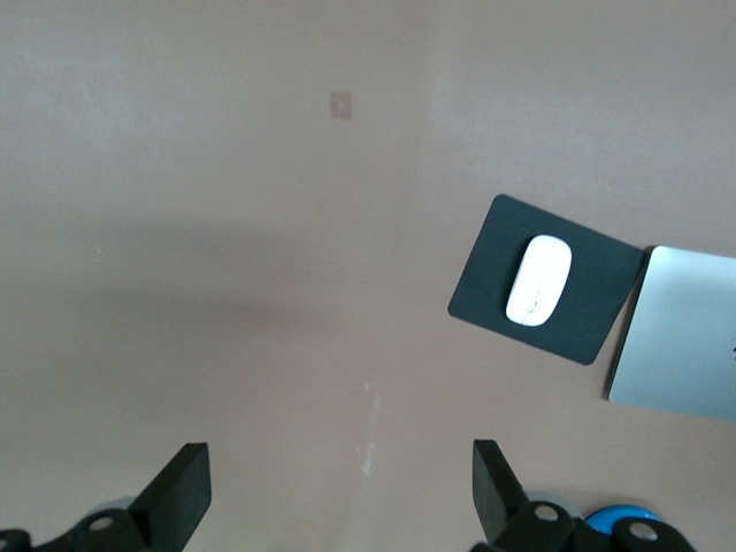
<question>Estimate depth: the spot at pixel (260, 116). Give it in cm.</question>
<answer>51.7 cm.</answer>
<question>Answer this for the image: the spot at pixel (414, 37) closer to the camera than the spot at pixel (697, 384)? Write 1 for yes and 0 for no.</question>
<answer>1</answer>
<question>Which one is less deep in the scene, the spot at pixel (219, 534) or the spot at pixel (153, 499)?</question>
<answer>The spot at pixel (153, 499).</answer>
<question>Need depth of the spot at pixel (537, 130) from the camera. Give it in cm.</question>
<answer>51.9 cm.</answer>
<question>Judging from the image, how far is the spot at pixel (260, 116) from the spot at pixel (219, 534) in cm?</question>
<answer>57.9 cm.</answer>
